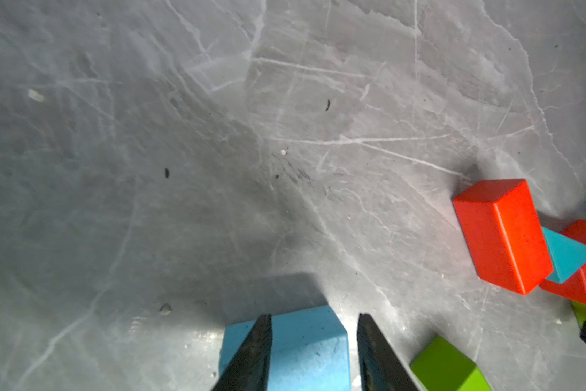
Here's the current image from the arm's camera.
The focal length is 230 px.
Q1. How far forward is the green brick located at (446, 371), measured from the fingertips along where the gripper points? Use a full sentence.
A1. In the gripper's forward direction, the gap from the tips to the green brick located at (446, 371) measures 1.5 centimeters.

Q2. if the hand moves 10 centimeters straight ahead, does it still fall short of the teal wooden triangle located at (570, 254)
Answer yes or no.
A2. no

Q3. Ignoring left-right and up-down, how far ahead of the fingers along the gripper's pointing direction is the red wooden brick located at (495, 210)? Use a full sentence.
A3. Looking down the gripper's axis, the fingertips are behind the red wooden brick located at (495, 210) by 5.2 centimeters.

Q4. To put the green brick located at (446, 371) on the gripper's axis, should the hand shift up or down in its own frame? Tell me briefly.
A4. It's down in the gripper's frame.

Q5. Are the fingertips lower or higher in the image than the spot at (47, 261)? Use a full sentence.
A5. The fingertips are lower in the image.

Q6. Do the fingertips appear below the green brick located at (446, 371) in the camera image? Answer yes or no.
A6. No.

